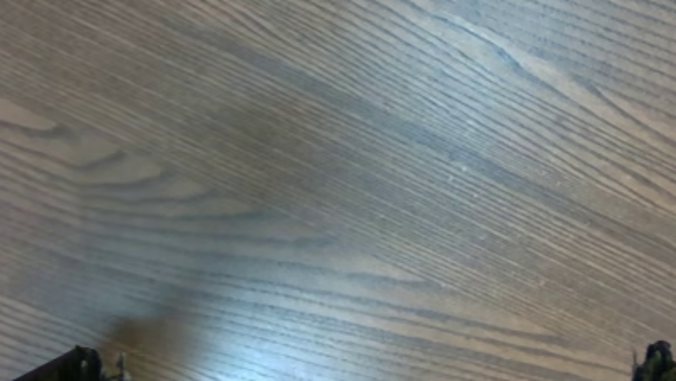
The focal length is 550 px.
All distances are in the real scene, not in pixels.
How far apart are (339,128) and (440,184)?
0.247 ft

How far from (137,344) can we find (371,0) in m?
0.272

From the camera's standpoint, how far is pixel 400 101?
34.6 cm

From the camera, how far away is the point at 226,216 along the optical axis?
360 mm

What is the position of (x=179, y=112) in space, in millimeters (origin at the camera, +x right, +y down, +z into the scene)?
(-98, -49, 348)

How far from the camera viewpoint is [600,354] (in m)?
0.378

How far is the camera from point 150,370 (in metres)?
0.381

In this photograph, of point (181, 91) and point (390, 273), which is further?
point (390, 273)

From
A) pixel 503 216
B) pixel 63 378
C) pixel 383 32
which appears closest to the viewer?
pixel 63 378

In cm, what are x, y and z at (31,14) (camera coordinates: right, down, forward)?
(-18.2, -10.5, 33.8)

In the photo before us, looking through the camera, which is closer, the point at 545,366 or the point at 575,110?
the point at 575,110

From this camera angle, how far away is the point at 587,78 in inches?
13.45

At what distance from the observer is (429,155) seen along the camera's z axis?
35.2 cm

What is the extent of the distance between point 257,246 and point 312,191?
52 mm

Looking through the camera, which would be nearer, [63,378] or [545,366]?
[63,378]

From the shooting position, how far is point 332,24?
1.105 ft

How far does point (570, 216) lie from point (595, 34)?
12.0 centimetres

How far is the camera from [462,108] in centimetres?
34.6

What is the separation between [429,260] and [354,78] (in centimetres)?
13.0

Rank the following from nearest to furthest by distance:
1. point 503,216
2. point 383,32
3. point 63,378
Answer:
1. point 63,378
2. point 383,32
3. point 503,216

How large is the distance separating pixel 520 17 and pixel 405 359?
0.240 metres

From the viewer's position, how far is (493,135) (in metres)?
0.349

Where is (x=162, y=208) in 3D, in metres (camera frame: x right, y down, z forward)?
(-0.112, 0.011, 0.360)
